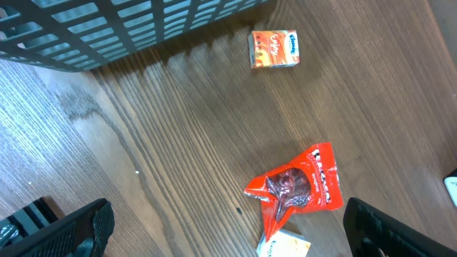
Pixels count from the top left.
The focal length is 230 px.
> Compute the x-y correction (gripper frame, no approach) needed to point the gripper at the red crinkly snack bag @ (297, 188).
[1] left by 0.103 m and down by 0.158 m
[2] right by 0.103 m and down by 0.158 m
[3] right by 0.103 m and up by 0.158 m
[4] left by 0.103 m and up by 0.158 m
[2] right by 0.103 m and down by 0.158 m
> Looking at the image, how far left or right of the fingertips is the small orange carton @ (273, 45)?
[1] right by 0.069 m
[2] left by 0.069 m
[1] right by 0.069 m
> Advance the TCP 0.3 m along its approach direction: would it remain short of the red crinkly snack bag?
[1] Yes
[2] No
[2] No
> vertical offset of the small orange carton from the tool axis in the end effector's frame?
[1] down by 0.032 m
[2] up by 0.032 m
[2] up by 0.032 m
